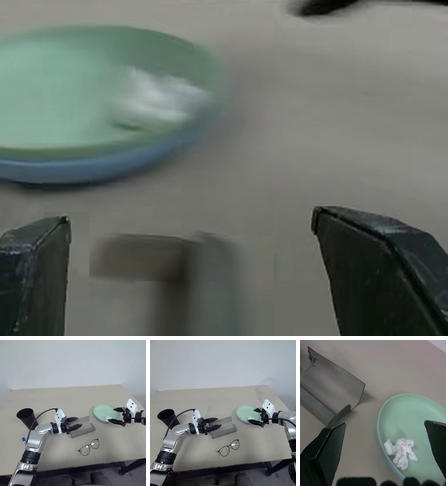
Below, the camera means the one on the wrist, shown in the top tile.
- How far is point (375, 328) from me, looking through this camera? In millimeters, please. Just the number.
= 83
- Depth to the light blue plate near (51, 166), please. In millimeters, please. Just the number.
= 268
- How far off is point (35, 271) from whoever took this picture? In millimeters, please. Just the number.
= 72
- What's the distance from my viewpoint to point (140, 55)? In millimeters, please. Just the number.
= 394
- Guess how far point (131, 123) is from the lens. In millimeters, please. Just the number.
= 335
